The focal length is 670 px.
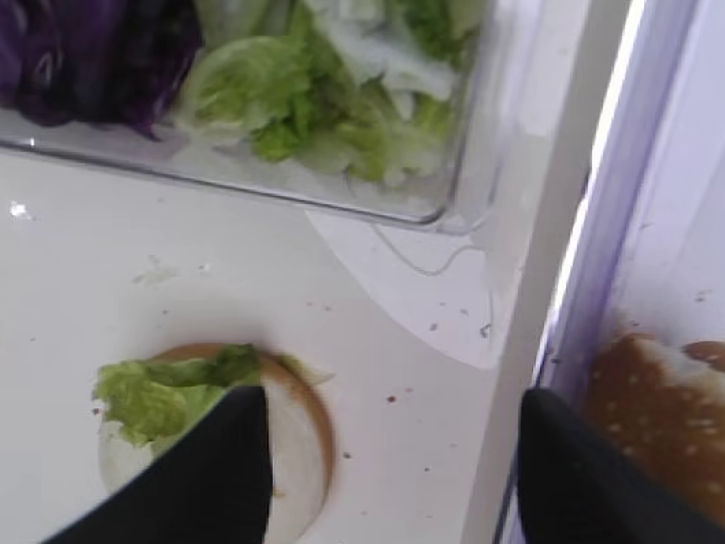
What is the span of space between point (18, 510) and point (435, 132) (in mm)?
249

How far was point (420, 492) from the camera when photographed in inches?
10.83

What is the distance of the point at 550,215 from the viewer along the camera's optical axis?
0.757 feet

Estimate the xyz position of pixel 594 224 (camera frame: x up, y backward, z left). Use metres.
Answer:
(0.017, -0.230, -0.081)

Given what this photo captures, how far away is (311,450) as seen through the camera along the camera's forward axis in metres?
0.259

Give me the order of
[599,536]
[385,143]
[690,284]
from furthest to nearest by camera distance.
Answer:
[690,284], [385,143], [599,536]

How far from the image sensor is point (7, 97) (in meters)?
0.217

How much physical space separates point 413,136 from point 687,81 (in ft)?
0.300

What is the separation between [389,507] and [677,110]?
188 mm

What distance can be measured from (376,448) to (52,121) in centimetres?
16.6

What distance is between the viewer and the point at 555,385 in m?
0.251

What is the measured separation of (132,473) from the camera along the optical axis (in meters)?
0.274

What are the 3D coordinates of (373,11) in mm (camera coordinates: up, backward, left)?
(73, -185, -3)

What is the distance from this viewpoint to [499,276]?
241mm

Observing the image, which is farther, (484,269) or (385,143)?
(484,269)

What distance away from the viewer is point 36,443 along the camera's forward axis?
0.294 meters

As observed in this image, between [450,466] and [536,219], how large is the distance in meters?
0.107

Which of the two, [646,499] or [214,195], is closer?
[646,499]

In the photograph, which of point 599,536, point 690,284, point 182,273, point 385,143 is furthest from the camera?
point 182,273

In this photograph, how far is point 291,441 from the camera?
25.8 centimetres

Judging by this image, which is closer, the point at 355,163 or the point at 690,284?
the point at 355,163

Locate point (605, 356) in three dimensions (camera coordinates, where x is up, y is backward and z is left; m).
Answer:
(-0.027, -0.214, -0.078)

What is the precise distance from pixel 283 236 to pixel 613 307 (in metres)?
0.123
